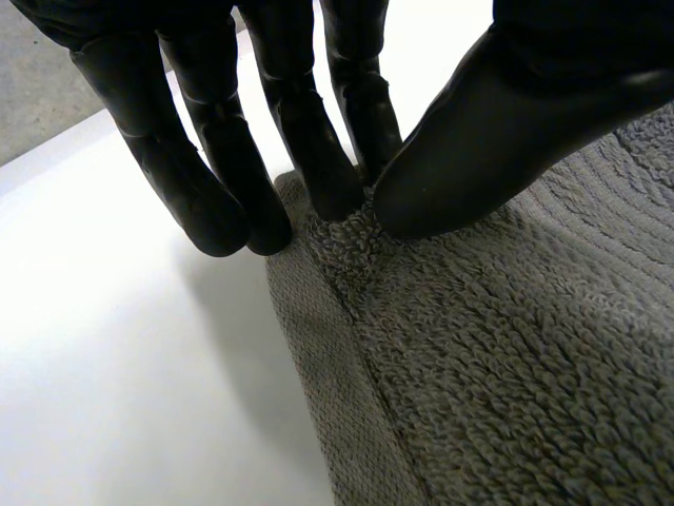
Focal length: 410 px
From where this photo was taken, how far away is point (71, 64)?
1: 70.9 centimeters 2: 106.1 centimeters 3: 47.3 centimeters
3
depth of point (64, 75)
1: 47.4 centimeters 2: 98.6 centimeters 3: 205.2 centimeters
1
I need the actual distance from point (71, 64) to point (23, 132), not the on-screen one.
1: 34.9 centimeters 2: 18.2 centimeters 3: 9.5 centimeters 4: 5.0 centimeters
3
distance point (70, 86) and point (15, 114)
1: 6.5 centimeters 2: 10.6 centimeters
1
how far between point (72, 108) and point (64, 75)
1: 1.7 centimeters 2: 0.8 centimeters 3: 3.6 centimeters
3
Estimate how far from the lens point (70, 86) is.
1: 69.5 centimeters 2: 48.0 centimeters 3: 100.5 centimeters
2
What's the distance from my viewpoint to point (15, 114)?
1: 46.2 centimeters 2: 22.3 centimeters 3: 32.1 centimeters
1
